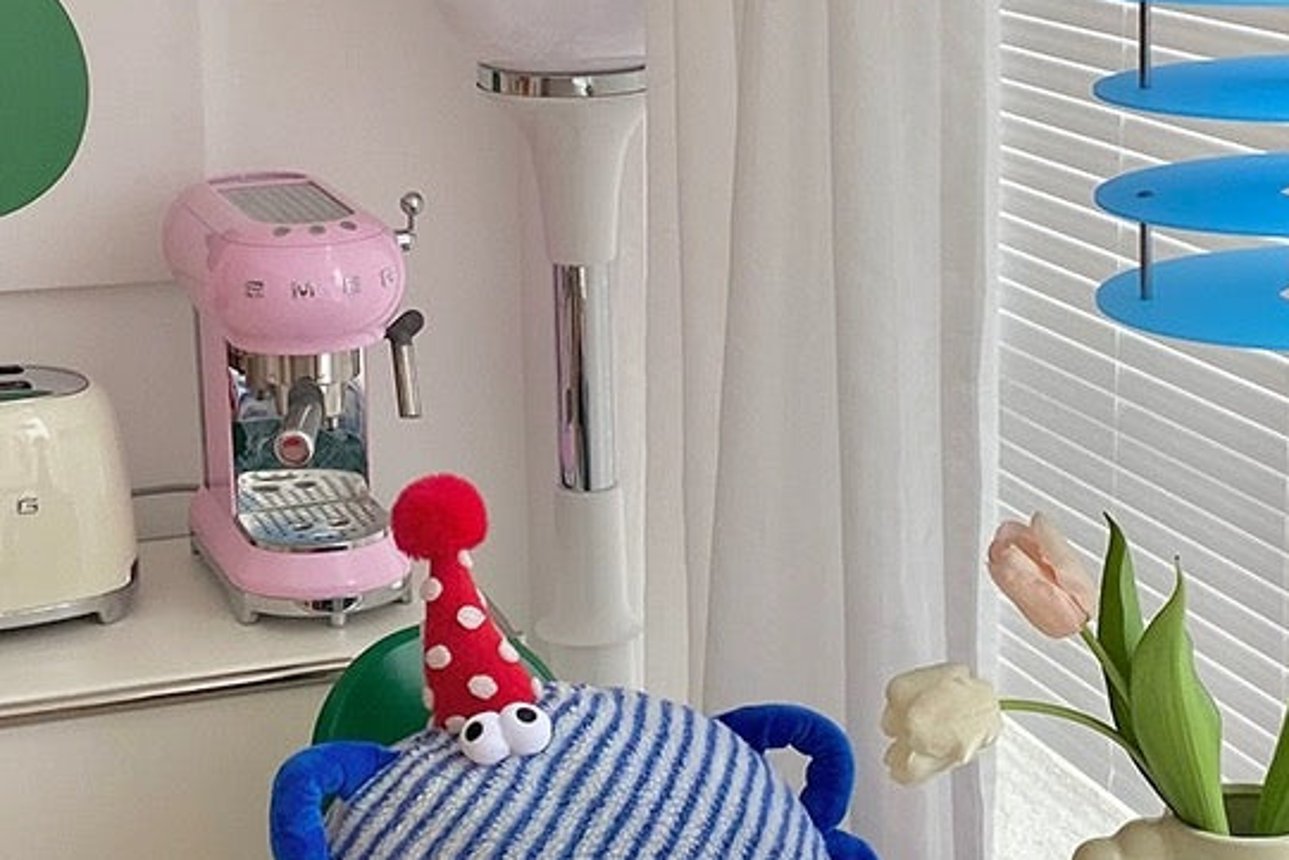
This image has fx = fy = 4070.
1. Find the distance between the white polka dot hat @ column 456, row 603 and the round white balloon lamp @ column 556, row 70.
Somewhere around 0.64 m.
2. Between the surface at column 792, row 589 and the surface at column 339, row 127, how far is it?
0.87 m or so.
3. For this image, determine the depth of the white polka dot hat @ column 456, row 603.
The white polka dot hat @ column 456, row 603 sits about 2.52 m away.
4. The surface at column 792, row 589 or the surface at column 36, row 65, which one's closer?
The nearer one is the surface at column 792, row 589.
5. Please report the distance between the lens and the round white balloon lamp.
The depth is 3.08 m.
